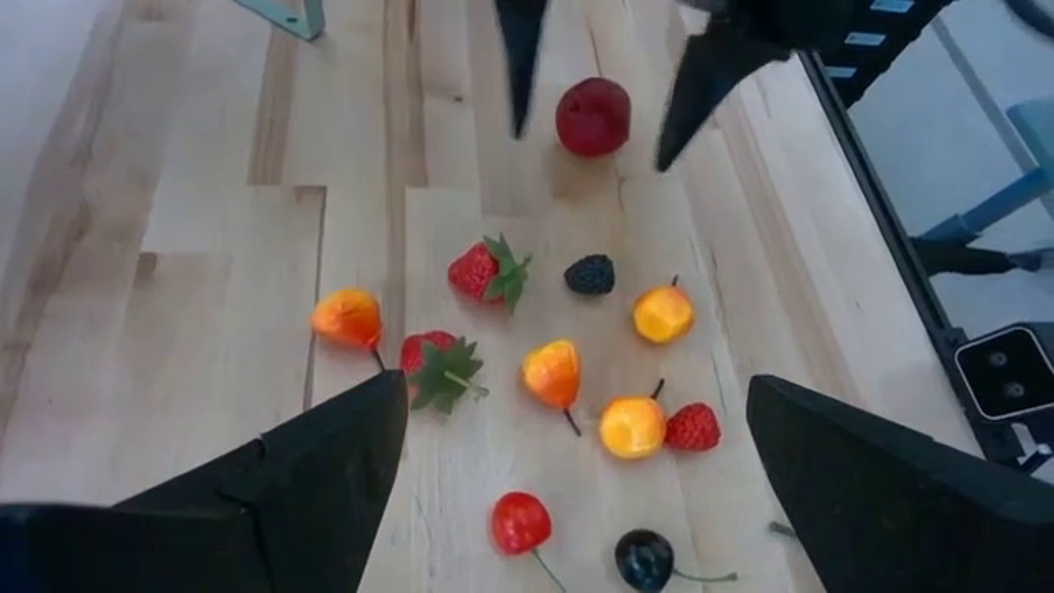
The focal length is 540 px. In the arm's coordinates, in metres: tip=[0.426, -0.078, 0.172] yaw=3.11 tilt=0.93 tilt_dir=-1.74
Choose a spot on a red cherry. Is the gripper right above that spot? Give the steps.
Red cherry: at (519, 522)
Where the gripper would land: (498, 521)
Gap right in the image ≈ 0.008 m
Gap up in the image ≈ -0.001 m
Image right, in the arm's axes = (cos(yaw), sin(yaw)) = (cos(3.11), sin(3.11)) = (-1.000, 0.032)
Image up, in the arm's axes = (-sin(yaw), cos(yaw)) = (-0.032, -1.000)
Move = gap right × image right + gap up × image up = 0.008 × (-1.000, 0.032) + (-0.001) × (-0.032, -1.000) = (-0.008, 0.001) m
Target = tip + move = (0.426, -0.078) + (-0.008, 0.001) = (0.418, -0.077) m
Length of the move = √((-0.008)² + 0.001²) = 0.008 m
Lined up (within 0.02 m)? 0.008 < 0.02, so yes
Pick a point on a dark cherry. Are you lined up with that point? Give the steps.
Dark cherry: at (641, 557)
Where the gripper would land: (498, 521)
Gap right in the image ≈ 0.061 m
Gap up in the image ≈ -0.013 m
Image right, in the arm's axes = (cos(yaw), sin(yaw)) = (cos(3.11), sin(3.11)) = (-1.000, 0.032)
Image up, in the arm's axes = (-sin(yaw), cos(yaw)) = (-0.032, -1.000)
Move = gap right × image right + gap up × image up = 0.061 × (-1.000, 0.032) + (-0.013) × (-0.032, -1.000) = (-0.061, 0.015) m
Target = tip + move = (0.426, -0.078) + (-0.061, 0.015) = (0.365, -0.063) m
Length of the move = √((-0.061)² + 0.015²) = 0.063 m
Lined up (within 0.02 m)? 0.063 ≥ 0.02, so no
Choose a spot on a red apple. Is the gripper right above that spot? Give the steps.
Red apple: at (592, 114)
Where the gripper would land: (498, 521)
Gap right in the image ≈ 0.042 m
Gap up in the image ≈ 0.217 m
Image right, in the arm's axes = (cos(yaw), sin(yaw)) = (cos(3.11), sin(3.11)) = (-1.000, 0.032)
Image up, in the arm's axes = (-sin(yaw), cos(yaw)) = (-0.032, -1.000)
Move = gap right × image right + gap up × image up = 0.042 × (-1.000, 0.032) + 0.217 × (-0.032, -1.000) = (-0.049, -0.216) m
Target = tip + move = (0.426, -0.078) + (-0.049, -0.216) = (0.377, -0.294) m
Length of the move = √((-0.049)² + (-0.216)²) = 0.221 m
Lined up (within 0.02 m)? 0.221 ≥ 0.02, so no
